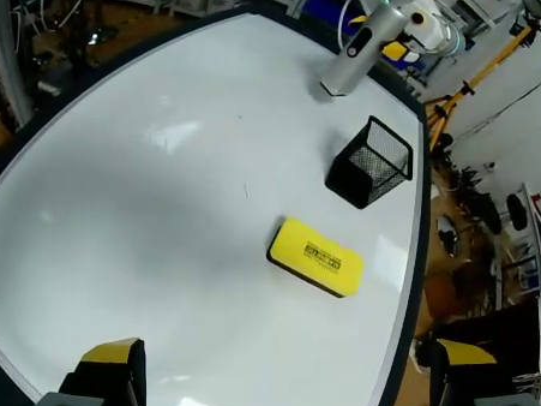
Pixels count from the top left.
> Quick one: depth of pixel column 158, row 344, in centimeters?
About 19.5cm.
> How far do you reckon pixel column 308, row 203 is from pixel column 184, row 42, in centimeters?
approx 41.1cm
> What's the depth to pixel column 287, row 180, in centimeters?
The camera is 33.2cm from pixel column 287, row 180.
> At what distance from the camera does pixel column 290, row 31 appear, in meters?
It's about 0.588m away.
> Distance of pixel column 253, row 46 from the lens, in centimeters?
Approximately 48.1cm.
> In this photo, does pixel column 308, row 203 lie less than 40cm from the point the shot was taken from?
yes
